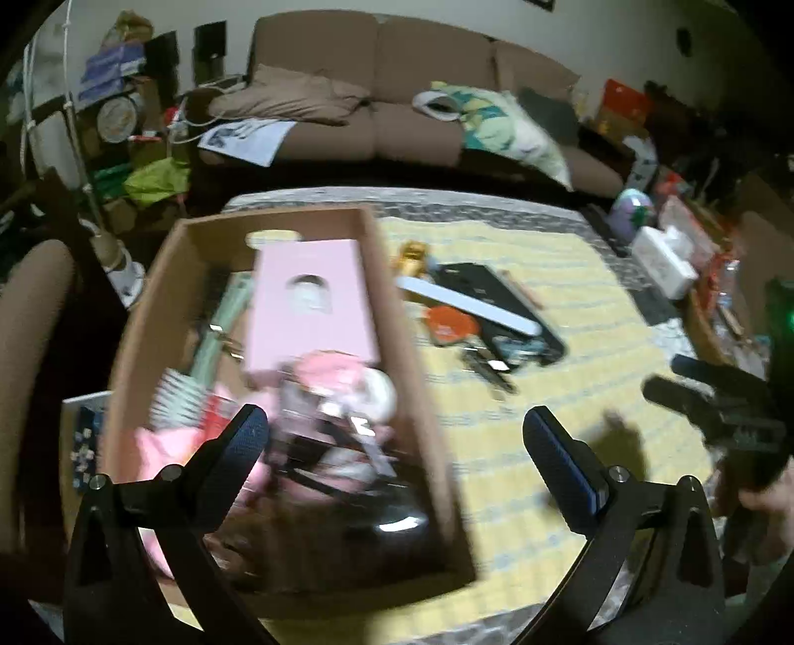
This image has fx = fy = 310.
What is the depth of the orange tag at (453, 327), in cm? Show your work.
Actual size ~ 4.3 cm
Endpoints: (444, 305), (459, 341)
Size in the image = sqrt((459 - 444)**2 + (341 - 305)**2) = 39 px
Distance from the camera = focal length * actual size / size in the image = 310 * 4.3 / 39 = 34.2 cm
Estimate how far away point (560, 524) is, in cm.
20.7
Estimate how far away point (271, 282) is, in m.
0.294
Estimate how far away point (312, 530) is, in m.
0.136
